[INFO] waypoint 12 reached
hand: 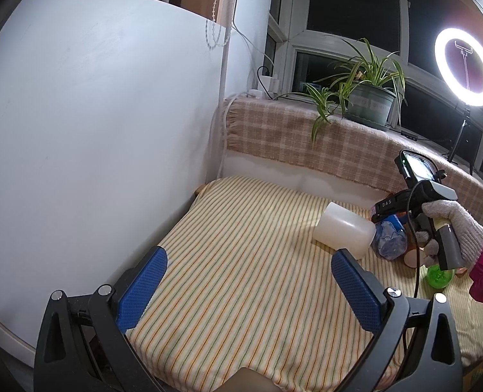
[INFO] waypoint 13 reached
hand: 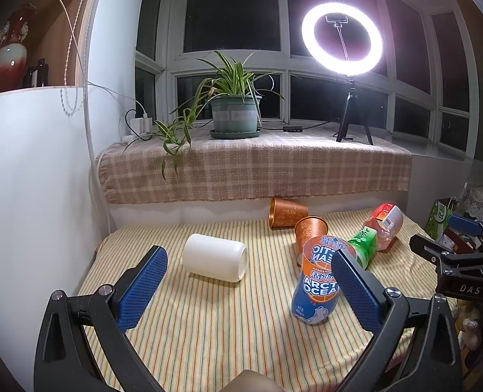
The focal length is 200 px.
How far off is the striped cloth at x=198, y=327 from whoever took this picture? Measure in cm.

24.1 centimetres

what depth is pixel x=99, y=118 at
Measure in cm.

41.8 centimetres

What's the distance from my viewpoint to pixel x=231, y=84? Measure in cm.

48.0 centimetres

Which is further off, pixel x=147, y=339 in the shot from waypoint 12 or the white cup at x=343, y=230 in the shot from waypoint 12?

The white cup at x=343, y=230 in the shot from waypoint 12

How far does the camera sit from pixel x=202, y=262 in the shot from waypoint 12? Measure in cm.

28.2 centimetres

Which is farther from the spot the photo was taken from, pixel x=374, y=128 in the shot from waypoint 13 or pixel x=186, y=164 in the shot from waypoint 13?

Pixel x=374, y=128 in the shot from waypoint 13

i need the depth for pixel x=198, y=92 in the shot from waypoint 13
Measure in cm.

40.0 centimetres

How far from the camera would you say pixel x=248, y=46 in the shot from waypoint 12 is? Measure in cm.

47.6 centimetres

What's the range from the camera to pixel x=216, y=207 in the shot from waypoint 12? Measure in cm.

39.9 centimetres

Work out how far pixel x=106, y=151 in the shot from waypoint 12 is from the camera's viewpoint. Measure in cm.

22.5 centimetres

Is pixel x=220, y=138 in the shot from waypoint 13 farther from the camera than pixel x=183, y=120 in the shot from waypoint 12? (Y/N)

Y

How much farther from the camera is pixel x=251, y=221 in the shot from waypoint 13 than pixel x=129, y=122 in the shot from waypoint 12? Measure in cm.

26.3 centimetres

